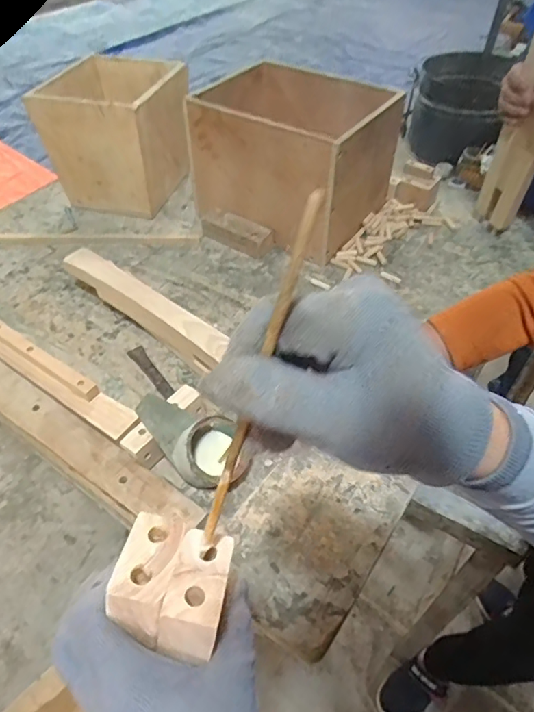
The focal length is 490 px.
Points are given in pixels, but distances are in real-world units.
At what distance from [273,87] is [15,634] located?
142.0 cm

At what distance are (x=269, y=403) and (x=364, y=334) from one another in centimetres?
4.2

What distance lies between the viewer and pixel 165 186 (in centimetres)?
107.9

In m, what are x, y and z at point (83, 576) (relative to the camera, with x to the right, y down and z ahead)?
(-0.478, 0.573, 1.269)

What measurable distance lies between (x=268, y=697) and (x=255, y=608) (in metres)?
0.75

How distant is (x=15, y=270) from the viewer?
0.94m

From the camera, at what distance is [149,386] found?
0.73m

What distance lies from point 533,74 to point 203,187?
0.61 metres

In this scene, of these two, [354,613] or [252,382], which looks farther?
[354,613]

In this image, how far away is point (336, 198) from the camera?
847 millimetres

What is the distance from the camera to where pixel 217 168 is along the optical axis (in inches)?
37.30

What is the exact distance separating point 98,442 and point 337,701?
90.4cm

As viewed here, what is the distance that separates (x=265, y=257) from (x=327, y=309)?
786mm

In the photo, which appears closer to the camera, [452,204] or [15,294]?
[15,294]

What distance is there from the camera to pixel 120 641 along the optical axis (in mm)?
241

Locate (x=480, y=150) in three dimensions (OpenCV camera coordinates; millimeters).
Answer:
(1086, -1047, 2483)

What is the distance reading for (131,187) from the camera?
1014 mm

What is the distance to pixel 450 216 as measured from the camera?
1.04 metres

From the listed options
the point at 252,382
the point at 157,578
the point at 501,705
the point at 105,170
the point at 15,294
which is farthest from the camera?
the point at 501,705

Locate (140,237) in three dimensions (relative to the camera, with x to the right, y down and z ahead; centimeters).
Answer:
(-26.0, -24.3, 100.5)

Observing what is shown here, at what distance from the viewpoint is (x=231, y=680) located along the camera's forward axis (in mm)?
247

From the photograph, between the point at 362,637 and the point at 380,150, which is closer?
the point at 380,150

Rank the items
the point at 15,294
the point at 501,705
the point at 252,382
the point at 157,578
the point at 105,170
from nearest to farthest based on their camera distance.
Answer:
the point at 252,382 → the point at 157,578 → the point at 15,294 → the point at 105,170 → the point at 501,705
